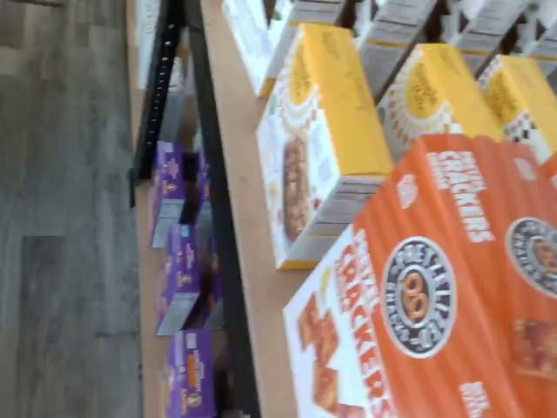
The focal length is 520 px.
Query: Measure the straight-line distance from the point at (202, 102) to the orange carton @ (418, 296). I need it in centimetres. Leave out the unit.
Result: 40.0
Query: Along the viewing direction, how far away is the orange carton @ (418, 296), in centimetres? Leave out the unit.
Result: 24.7
Query: Find which of the point at (38, 245) and the point at (298, 63) lies farther from the camera.
Result: point at (38, 245)
Query: Determine whether the point at (202, 102) is positioned at a distance of less than 100cm from the camera. (Y/N)
Result: Y
Query: Range to the point at (67, 245), in centimetres? Leave out the unit.
Result: 116.4
Query: Report the point-to-point distance between the point at (300, 166) and the point at (38, 245). I need it in centimetres. Leave out the unit.
Result: 92.7
